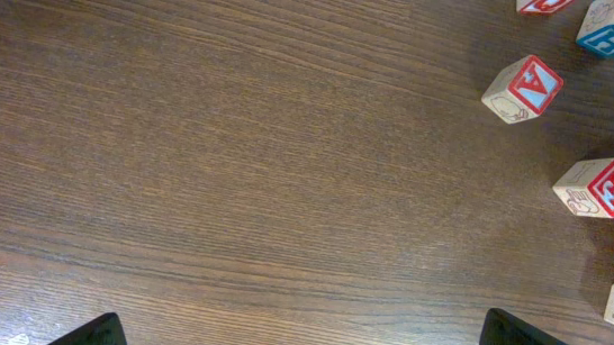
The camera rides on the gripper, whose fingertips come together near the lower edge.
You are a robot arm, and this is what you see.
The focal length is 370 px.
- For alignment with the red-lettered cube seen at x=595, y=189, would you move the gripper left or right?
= right
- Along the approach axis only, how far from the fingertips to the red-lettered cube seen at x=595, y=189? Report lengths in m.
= 0.152
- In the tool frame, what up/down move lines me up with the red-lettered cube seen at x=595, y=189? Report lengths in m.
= down 0.026
